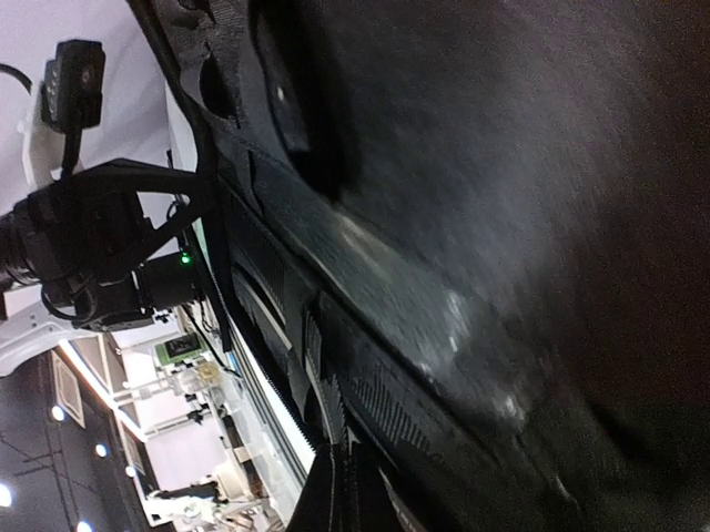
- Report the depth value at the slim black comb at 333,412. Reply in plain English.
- Roughly 122 millimeters from the viewpoint.
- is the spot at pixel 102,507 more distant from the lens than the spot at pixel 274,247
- Yes
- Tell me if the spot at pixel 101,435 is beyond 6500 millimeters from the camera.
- No
